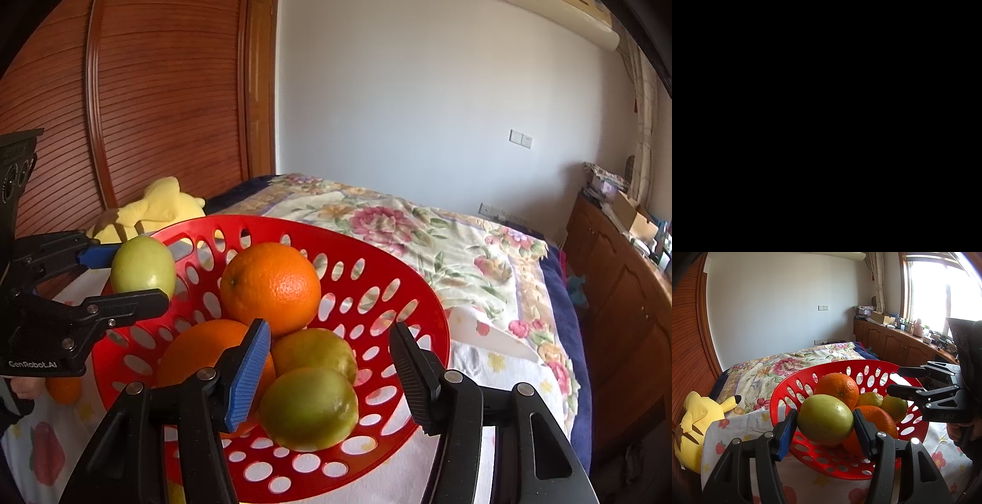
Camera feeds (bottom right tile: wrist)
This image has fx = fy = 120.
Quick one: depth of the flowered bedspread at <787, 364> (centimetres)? 98.0 centimetres
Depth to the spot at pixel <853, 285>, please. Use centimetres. 152.9 centimetres
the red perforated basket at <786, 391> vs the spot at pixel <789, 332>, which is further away the spot at pixel <789, 332>
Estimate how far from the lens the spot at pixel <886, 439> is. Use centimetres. 6.6 centimetres
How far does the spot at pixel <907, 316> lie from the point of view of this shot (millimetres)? 1327 millimetres
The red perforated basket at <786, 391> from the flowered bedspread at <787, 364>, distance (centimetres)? 85.5 centimetres
